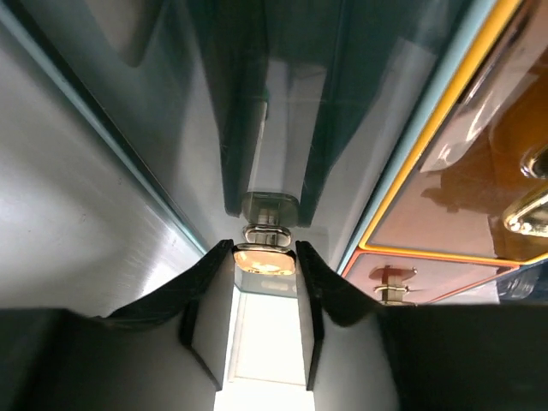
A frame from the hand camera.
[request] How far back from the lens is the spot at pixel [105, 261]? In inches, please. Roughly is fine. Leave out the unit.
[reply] 4
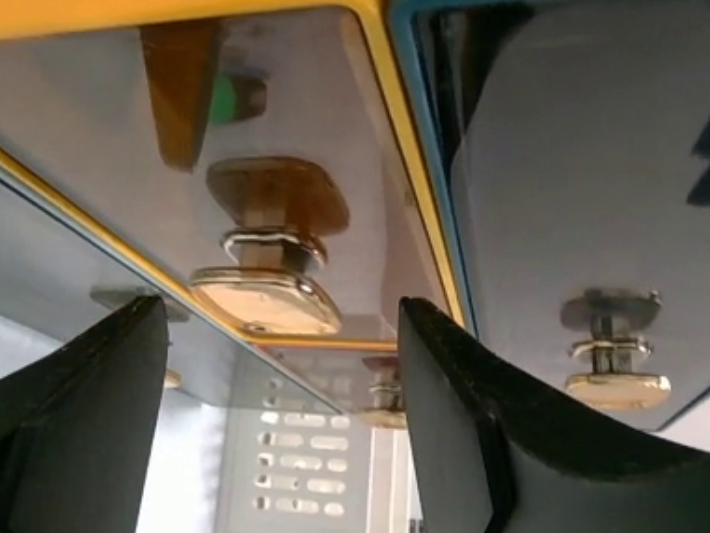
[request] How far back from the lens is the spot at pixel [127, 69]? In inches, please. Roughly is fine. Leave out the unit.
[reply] 4
